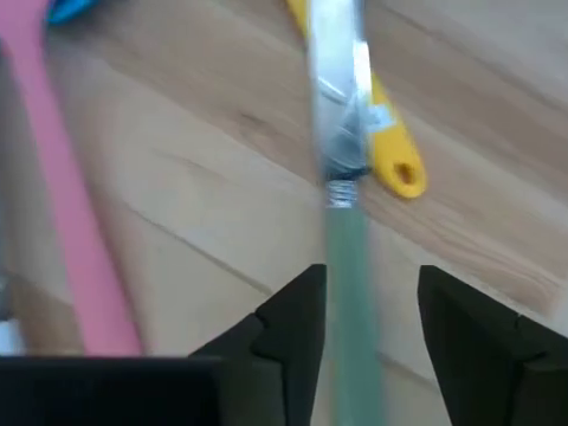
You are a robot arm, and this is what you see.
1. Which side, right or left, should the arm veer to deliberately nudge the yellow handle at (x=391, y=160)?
right
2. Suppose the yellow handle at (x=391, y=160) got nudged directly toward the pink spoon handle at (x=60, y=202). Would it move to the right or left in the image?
left
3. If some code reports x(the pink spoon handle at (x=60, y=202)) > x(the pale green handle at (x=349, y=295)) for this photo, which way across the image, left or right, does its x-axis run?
left
